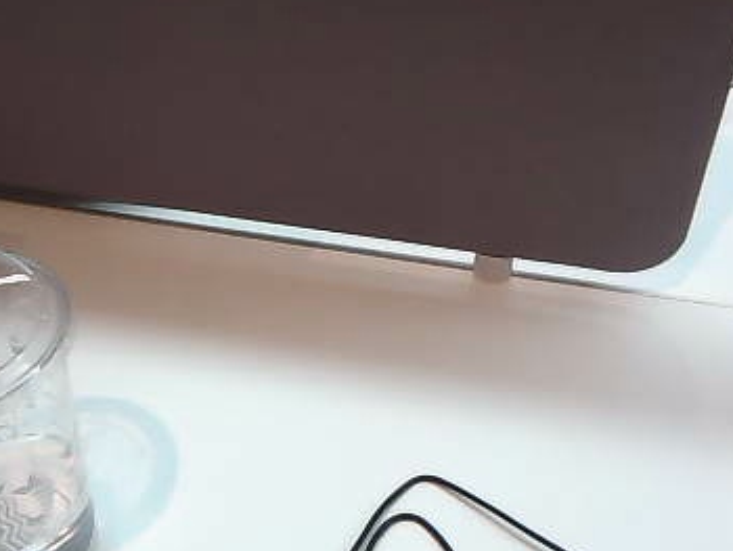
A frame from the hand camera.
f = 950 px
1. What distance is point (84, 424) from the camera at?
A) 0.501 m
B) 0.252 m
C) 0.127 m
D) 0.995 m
A)
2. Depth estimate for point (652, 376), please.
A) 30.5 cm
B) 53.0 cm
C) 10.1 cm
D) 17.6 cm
B)
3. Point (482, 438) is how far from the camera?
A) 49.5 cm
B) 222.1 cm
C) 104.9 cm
A)
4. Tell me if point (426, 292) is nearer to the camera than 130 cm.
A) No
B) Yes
B)
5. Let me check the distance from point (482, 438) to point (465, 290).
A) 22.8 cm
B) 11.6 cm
B)
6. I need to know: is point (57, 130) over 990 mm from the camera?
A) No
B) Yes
A)
